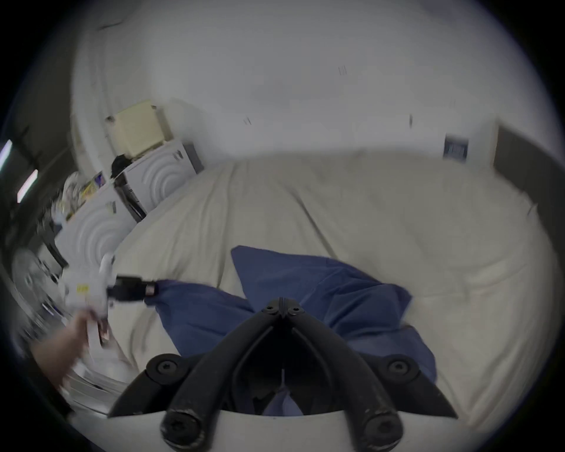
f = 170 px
* **farther from lens, pixel column 279, row 268 or pixel column 200, row 141:** Pixel column 200, row 141
* **pixel column 345, row 99 camera depth:** 64.6 centimeters
* **line length pixel column 244, row 107 to pixel column 138, row 210:** 98.9 centimeters
* **pixel column 244, row 107 observed depth:** 86.5 centimeters
* **distance camera to pixel column 282, row 265:** 31.1 centimeters
* **camera depth of pixel column 138, row 210:** 87.9 centimeters
* **pixel column 330, row 300 observed depth:** 22.1 centimeters
